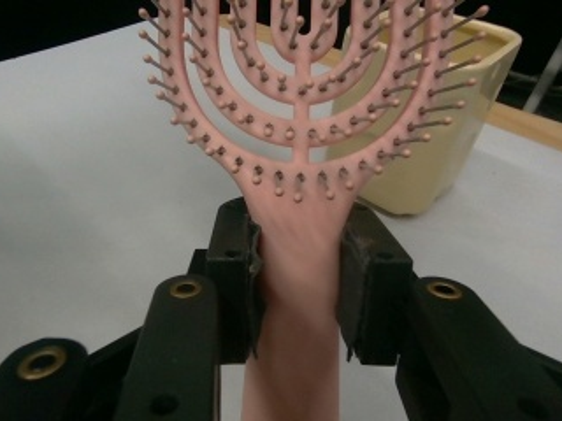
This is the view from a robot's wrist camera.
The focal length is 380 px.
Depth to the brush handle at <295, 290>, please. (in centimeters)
8.3
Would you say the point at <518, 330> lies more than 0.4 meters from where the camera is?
no
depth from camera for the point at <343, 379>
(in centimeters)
18.7
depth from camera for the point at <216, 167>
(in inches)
11.7
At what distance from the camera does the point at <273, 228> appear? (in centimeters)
8.0
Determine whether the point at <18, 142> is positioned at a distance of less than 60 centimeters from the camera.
yes
